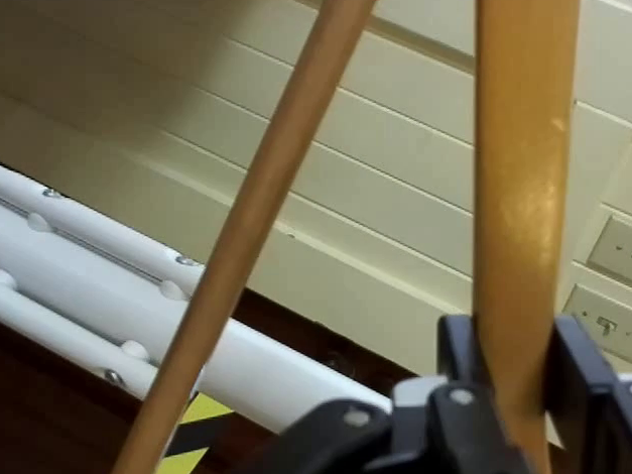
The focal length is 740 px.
distance between the spot at (87,32) and the spot at (44,75) (millimetres) = 109
more distant of the spot at (405,283) / the spot at (44,75) = spot at (44,75)
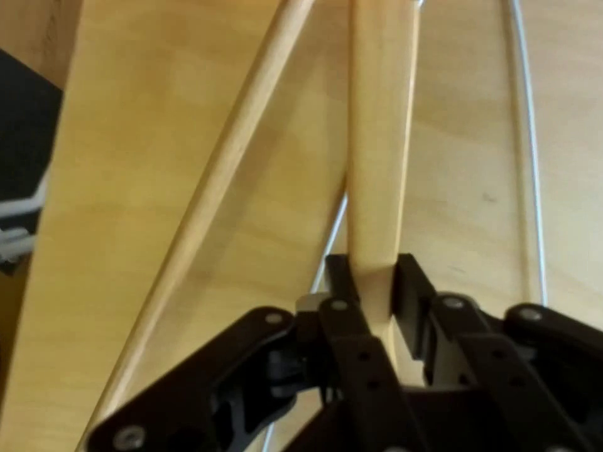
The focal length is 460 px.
distance between the spot at (257,265) and the spot at (197,140) (millimetres) = 54
more distant of the spot at (74,316) / the spot at (0,272) = spot at (0,272)
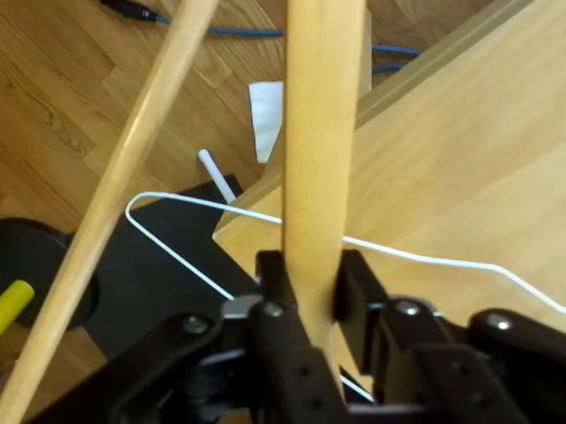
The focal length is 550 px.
distance between the spot at (68,152) and the bar near (321,113) (millimetres) = 1172
more distant of the bar near (321,113) / the spot at (184,231) = spot at (184,231)
